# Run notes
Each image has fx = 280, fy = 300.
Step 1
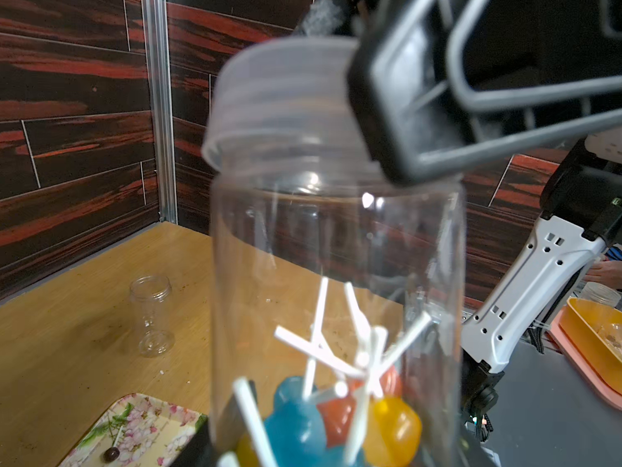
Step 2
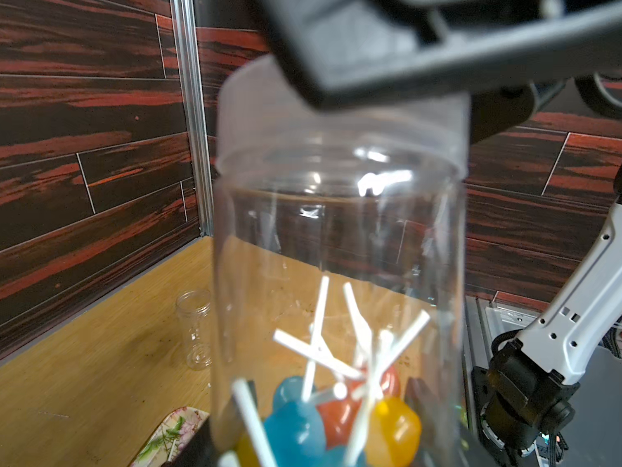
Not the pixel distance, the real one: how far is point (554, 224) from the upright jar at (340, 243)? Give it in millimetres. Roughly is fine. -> 666 mm.
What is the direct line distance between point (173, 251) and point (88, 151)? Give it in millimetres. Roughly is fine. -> 293 mm.
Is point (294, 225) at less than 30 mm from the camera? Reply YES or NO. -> NO.
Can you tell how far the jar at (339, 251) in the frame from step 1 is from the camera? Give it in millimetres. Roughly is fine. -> 65 mm.
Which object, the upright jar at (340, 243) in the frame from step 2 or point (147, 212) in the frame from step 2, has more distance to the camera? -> Point (147, 212) in the frame from step 2.
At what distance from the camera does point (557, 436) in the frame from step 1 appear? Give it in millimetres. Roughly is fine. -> 437 mm.
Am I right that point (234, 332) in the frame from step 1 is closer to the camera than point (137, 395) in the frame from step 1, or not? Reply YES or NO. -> YES.
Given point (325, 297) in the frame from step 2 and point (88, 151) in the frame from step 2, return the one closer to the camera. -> Point (325, 297) in the frame from step 2.
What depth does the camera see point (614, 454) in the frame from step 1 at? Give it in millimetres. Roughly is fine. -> 427 mm.
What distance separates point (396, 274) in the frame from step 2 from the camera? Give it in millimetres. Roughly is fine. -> 57 mm.
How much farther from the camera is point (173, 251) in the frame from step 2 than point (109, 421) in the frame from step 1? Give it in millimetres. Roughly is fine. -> 390 mm.
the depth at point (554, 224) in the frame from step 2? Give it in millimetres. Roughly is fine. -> 520 mm.
